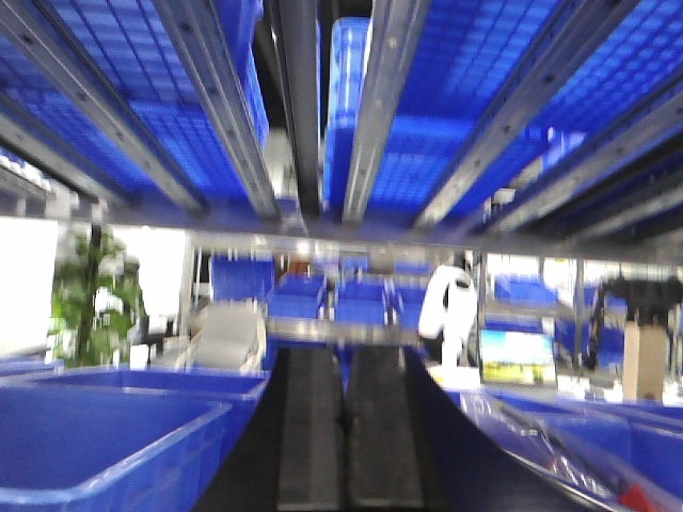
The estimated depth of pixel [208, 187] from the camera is 102 centimeters.
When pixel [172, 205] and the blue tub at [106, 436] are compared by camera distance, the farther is pixel [172, 205].
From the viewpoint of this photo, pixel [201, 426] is 52 centimeters away.
